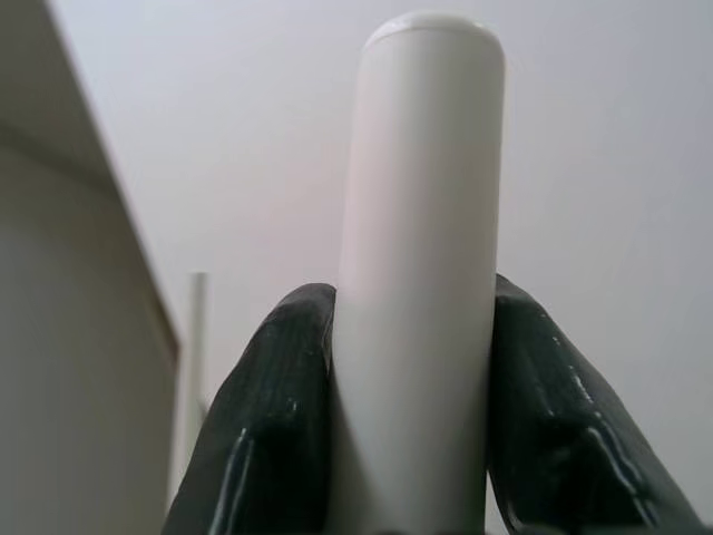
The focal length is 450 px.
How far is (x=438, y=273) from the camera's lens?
6.8 centimetres

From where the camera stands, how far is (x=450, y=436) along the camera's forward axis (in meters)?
0.066

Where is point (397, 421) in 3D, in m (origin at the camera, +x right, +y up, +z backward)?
(0.006, -0.024, -0.065)

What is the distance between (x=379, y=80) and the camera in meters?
0.074

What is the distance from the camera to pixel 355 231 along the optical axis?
0.241 feet

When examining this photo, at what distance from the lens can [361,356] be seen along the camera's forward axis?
0.069m

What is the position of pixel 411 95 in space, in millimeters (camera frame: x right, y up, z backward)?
(9, 26, -72)

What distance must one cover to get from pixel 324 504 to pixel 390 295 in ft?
0.104

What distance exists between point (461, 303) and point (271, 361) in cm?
3.0

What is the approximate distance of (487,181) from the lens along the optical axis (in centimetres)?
7.4

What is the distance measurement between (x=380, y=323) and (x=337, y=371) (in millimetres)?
11

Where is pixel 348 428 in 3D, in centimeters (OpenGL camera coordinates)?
(-0.1, -2.6, -6.7)

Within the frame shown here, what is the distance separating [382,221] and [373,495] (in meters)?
0.041

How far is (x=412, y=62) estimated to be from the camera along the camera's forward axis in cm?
7.2

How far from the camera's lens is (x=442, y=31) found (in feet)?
0.237

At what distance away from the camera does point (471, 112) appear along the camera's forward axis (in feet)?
0.237

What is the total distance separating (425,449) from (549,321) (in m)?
0.028
